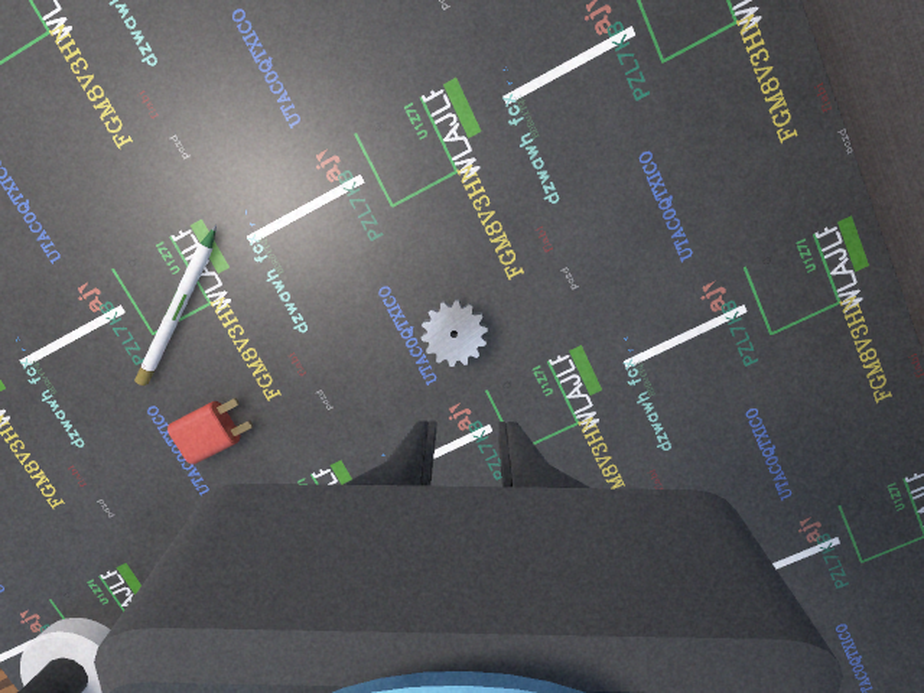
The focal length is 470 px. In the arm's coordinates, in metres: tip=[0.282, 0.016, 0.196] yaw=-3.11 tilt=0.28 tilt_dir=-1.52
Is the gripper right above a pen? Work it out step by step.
Pen: at (176, 308)
Going straight down, the gripper lands at: (470, 323)
Error right in the picture ≈ -0.236 m
Error up in the picture ≈ 0.008 m
Picture right, in the arm's axes = (cos(yaw), sin(yaw)) = (cos(-3.11), sin(-3.11)) = (-1.000, -0.032)
Picture up, in the arm's axes = (-sin(yaw), cos(yaw)) = (0.032, -1.000)
Move = error right × picture right + error up × picture up = -0.236 × (-1.000, -0.032) + 0.008 × (0.032, -1.000) = (0.236, 0.000) m
Target = tip + move = (0.282, 0.016) + (0.236, 0.000) = (0.518, 0.016) m
Distance to move = √(0.236² + 0.000²) = 0.236 m
Lined up (within 0.02 m)? 0.236 ≥ 0.02, so no
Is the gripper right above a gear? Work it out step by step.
Gear: at (454, 342)
Going straight down, the gripper lands at: (470, 323)
Error right in the picture ≈ -0.012 m
Error up in the picture ≈ -0.016 m
Picture right, in the arm's axes = (cos(yaw), sin(yaw)) = (cos(-3.11), sin(-3.11)) = (-1.000, -0.032)
Picture up, in the arm's axes = (-sin(yaw), cos(yaw)) = (0.032, -1.000)
Move = error right × picture right + error up × picture up = -0.012 × (-1.000, -0.032) + (-0.016) × (0.032, -1.000) = (0.011, 0.016) m
Target = tip + move = (0.282, 0.016) + (0.011, 0.016) = (0.293, 0.032) m
Distance to move = √(0.011² + 0.016²) = 0.019 m
Lined up (within 0.02 m)? 0.019 < 0.02, so yes
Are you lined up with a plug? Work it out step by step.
Plug: at (207, 430)
Going straight down, the gripper lands at: (470, 323)
Error right in the picture ≈ -0.216 m
Error up in the picture ≈ -0.091 m
Picture right, in the arm's axes = (cos(yaw), sin(yaw)) = (cos(-3.11), sin(-3.11)) = (-1.000, -0.032)
Picture up, in the arm's axes = (-sin(yaw), cos(yaw)) = (0.032, -1.000)
Move = error right × picture right + error up × picture up = -0.216 × (-1.000, -0.032) + (-0.091) × (0.032, -1.000) = (0.213, 0.098) m
Target = tip + move = (0.282, 0.016) + (0.213, 0.098) = (0.495, 0.114) m
Distance to move = √(0.213² + 0.098²) = 0.234 m
Lined up (within 0.02 m)? 0.234 ≥ 0.02, so no
